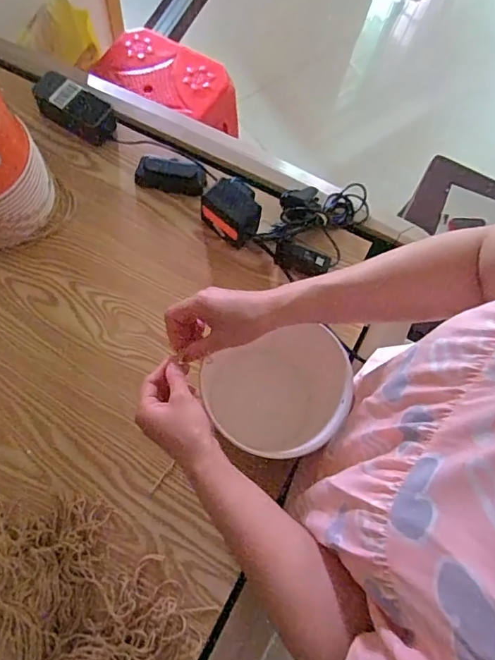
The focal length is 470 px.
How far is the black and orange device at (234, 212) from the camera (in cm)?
67.7
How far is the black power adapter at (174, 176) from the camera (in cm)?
73.6
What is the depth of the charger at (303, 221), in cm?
69.3
